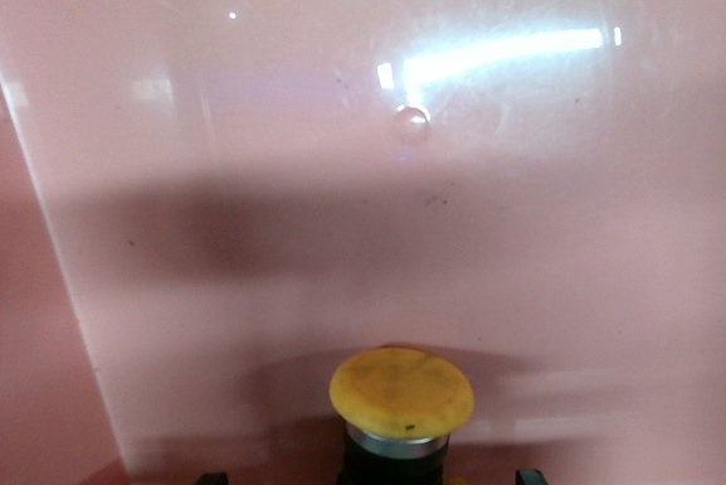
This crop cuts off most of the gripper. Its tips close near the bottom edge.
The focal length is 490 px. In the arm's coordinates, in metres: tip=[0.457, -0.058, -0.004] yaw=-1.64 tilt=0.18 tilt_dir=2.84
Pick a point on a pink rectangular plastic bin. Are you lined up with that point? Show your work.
Pink rectangular plastic bin: at (546, 194)
Where the gripper would land: (373, 481)
Error right in the image ≈ 0.052 m
Error up in the image ≈ 0.094 m
Image right, in the arm's axes = (cos(yaw), sin(yaw)) = (cos(-1.64), sin(-1.64)) = (-0.069, -0.998)
Image up, in the arm's axes = (-sin(yaw), cos(yaw)) = (0.998, -0.069)
Move = error right × image right + error up × image up = 0.052 × (-0.069, -0.998) + 0.094 × (0.998, -0.069) = (0.090, -0.058) m
Goal = tip + move = (0.457, -0.058) + (0.090, -0.058) = (0.547, -0.116) m
Distance to move = √(0.090² + (-0.058)²) = 0.107 m
Lined up (within 0.02 m)? 0.107 ≥ 0.02, so no
